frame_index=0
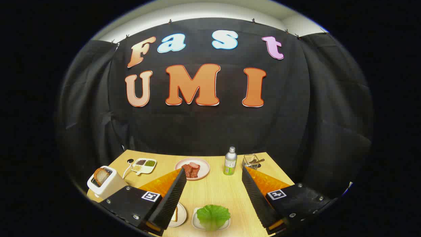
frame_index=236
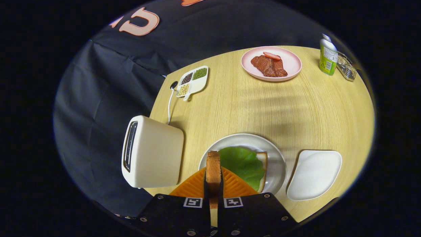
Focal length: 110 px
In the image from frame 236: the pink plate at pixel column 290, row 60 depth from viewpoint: 25.6 centimeters
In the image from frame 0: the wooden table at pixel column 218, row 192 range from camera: 41.4 centimeters
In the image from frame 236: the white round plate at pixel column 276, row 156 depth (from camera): 18.6 centimeters
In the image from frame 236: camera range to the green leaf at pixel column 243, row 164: 20.0 centimeters
